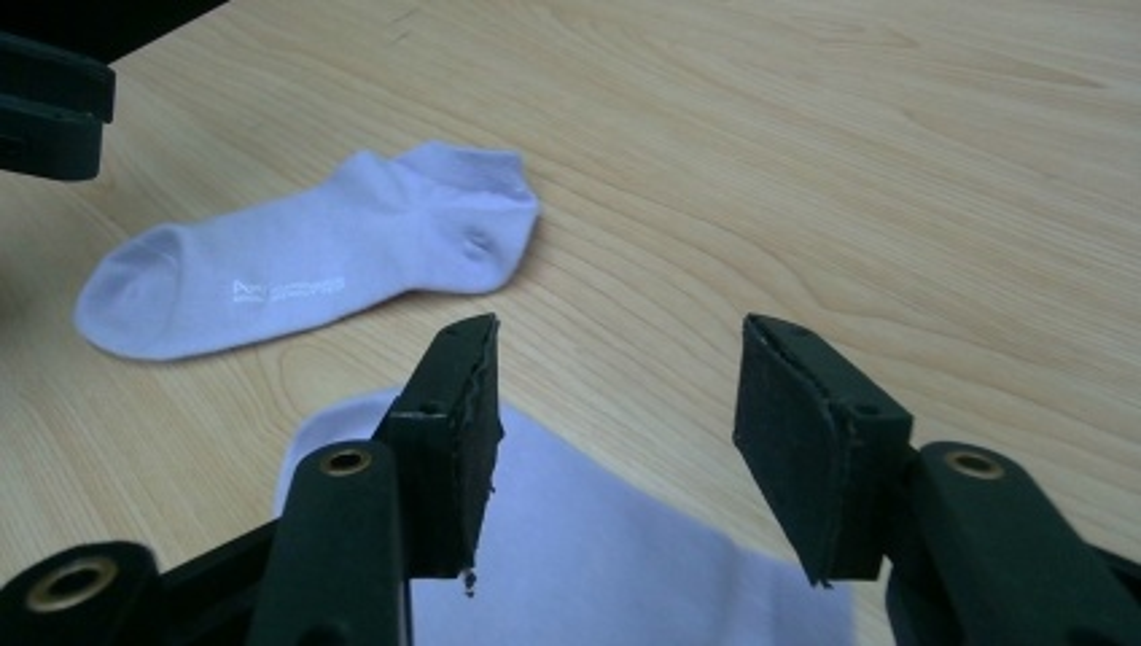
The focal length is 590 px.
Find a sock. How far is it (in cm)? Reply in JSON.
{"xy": [418, 222], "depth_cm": 23.2}
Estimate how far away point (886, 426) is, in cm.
6.8
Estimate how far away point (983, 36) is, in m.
0.263
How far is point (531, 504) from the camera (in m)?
0.163
